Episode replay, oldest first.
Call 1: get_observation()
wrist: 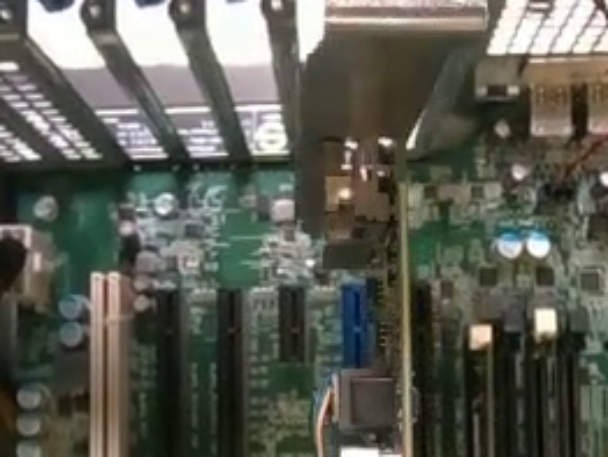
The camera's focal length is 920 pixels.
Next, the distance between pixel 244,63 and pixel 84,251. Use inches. 4.2 inches
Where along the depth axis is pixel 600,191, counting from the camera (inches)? 12.0 inches
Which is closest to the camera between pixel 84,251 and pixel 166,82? Pixel 166,82
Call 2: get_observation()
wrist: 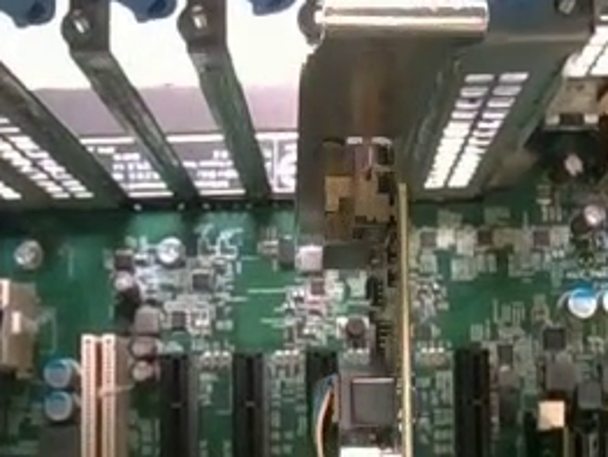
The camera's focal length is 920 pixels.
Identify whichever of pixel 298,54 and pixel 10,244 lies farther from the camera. Pixel 10,244
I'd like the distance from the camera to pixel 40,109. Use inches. 7.5 inches
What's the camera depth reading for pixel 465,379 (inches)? 9.8 inches
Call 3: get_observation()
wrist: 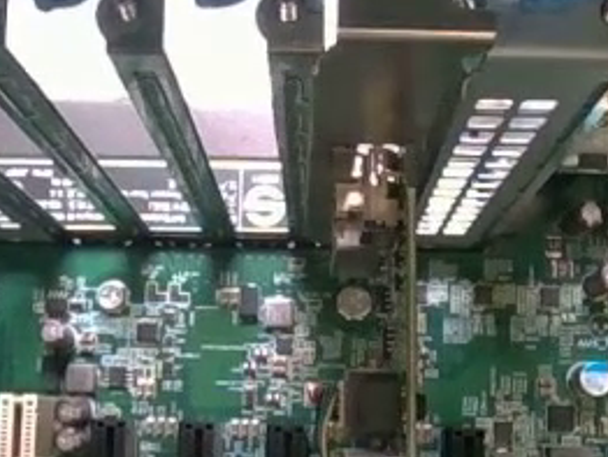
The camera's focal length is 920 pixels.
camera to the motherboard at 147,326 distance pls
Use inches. 8.7 inches
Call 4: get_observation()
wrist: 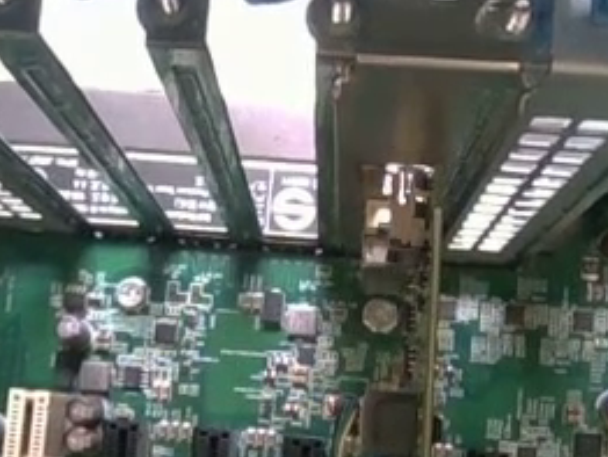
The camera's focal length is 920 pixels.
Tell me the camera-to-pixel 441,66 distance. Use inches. 4.4 inches
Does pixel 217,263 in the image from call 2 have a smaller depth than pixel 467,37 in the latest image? No
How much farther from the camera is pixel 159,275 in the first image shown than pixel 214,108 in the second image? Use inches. 4.7 inches
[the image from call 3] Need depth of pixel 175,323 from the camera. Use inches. 8.7 inches
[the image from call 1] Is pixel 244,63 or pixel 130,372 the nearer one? Pixel 244,63
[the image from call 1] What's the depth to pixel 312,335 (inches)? 12.0 inches
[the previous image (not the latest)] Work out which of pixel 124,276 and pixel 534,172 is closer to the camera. Pixel 534,172
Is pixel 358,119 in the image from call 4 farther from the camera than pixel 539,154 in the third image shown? No
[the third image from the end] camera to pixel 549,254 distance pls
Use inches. 10.3 inches
